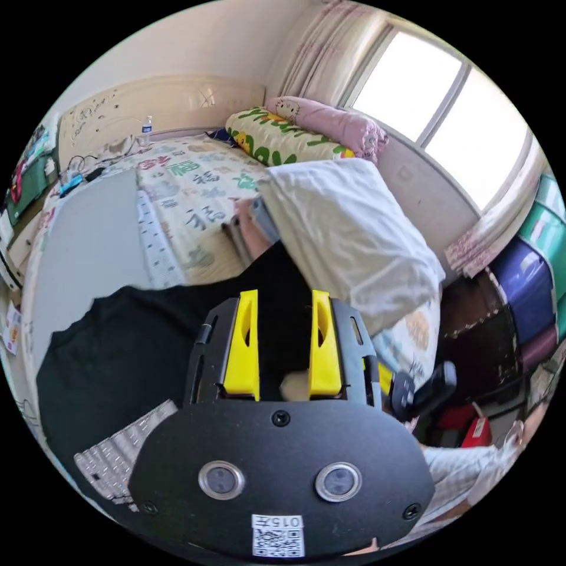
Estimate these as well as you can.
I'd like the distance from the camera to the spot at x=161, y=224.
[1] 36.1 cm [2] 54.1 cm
1

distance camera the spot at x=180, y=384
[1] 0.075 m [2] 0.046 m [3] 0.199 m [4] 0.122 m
3

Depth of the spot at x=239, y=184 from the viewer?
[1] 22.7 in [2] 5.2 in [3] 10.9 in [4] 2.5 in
1

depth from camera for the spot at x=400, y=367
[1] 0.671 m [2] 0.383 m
2

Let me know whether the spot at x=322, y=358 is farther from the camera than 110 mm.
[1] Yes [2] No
2

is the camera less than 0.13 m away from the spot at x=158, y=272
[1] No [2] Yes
1

